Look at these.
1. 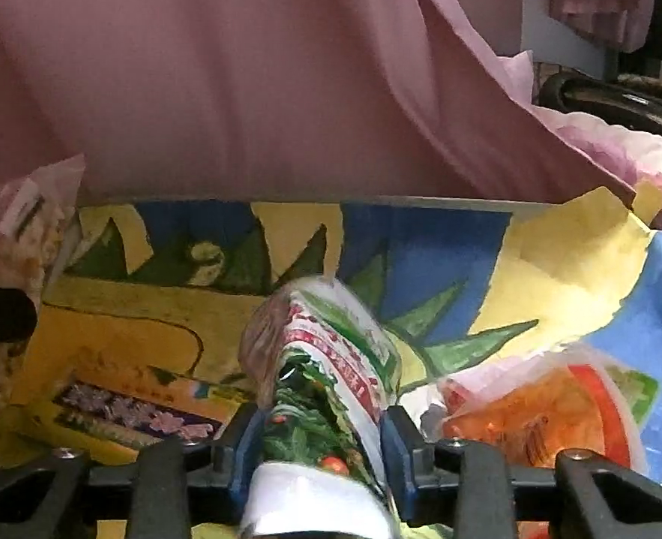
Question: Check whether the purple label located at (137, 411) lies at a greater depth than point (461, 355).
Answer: No

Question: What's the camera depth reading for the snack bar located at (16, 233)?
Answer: 19.3 cm

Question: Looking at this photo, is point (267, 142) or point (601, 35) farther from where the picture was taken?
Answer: Point (601, 35)

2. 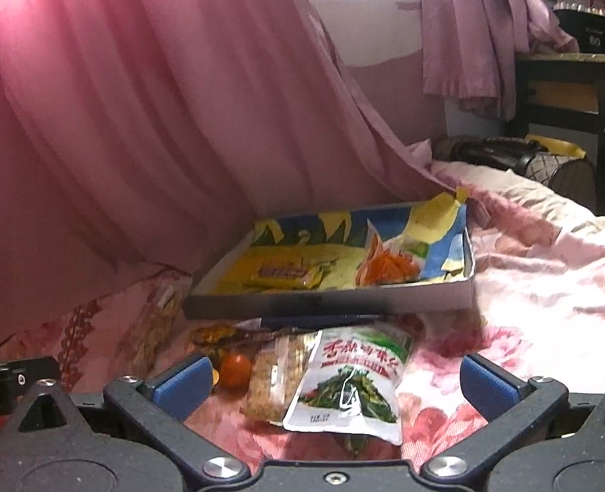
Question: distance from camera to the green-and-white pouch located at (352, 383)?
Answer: 29.1 cm

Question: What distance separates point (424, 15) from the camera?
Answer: 75.9 cm

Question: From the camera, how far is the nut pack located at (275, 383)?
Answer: 32.5 cm

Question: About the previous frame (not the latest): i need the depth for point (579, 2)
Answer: 58.3 cm

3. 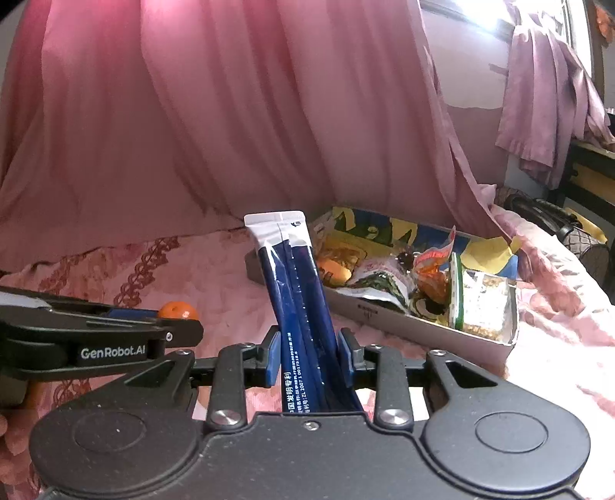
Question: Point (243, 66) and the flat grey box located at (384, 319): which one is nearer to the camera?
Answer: The flat grey box located at (384, 319)

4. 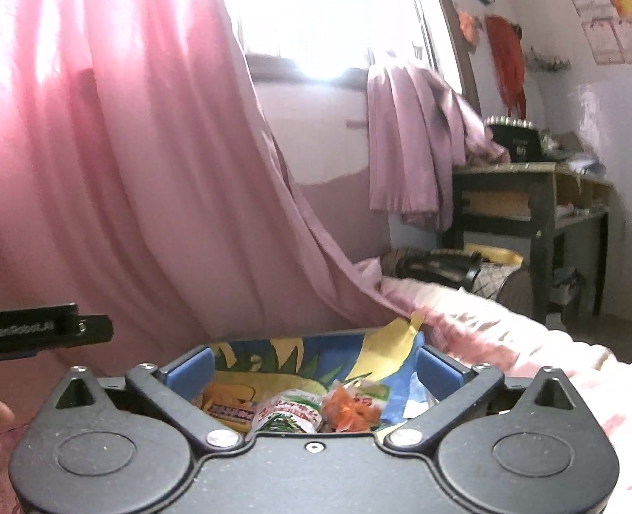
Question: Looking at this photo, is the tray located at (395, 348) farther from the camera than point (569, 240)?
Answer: No

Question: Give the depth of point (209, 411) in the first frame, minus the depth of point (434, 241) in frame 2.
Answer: -32.1 cm

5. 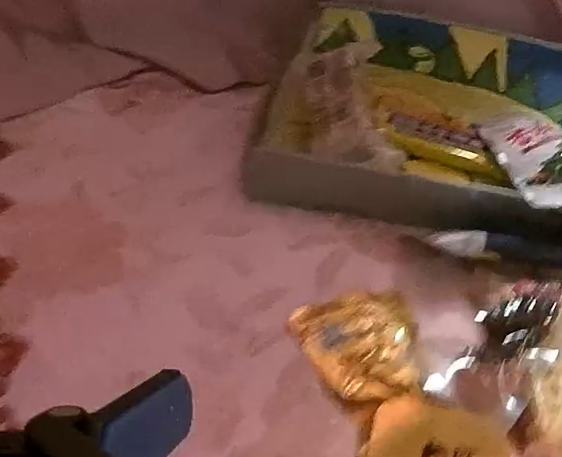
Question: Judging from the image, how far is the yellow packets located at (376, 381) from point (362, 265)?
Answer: 8.0 cm

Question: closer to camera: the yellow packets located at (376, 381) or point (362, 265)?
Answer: The yellow packets located at (376, 381)

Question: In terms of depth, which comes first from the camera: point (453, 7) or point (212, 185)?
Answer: Point (212, 185)

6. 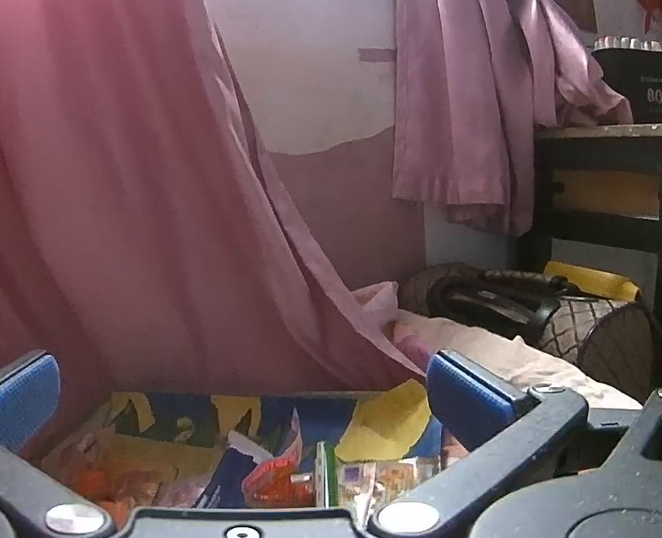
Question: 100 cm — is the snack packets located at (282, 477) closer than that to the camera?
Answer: Yes

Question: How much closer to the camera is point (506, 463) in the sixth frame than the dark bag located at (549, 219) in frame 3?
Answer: 38.4 cm

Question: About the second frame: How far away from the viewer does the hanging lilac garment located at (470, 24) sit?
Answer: 71.3 cm

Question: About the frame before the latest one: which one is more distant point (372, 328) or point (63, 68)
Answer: Point (63, 68)

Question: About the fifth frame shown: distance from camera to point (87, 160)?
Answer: 34.8 cm

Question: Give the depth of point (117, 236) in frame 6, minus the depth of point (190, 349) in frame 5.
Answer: 30.6 cm

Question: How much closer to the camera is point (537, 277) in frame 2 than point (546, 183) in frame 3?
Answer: 20.8 cm

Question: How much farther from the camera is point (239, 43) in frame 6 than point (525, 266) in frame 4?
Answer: 19.9 cm

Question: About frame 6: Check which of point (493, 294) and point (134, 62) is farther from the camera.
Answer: Point (493, 294)

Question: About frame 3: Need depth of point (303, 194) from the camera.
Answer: 59.0 cm

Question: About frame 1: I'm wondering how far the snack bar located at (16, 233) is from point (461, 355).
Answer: 19.7 cm

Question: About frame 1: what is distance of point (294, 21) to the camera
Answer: 33.2 cm

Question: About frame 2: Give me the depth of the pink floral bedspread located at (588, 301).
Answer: 33.9 cm

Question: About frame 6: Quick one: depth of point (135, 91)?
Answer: 57.6 cm

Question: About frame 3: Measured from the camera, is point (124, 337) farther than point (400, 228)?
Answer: No

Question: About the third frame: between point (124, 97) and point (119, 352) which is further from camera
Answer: Point (124, 97)

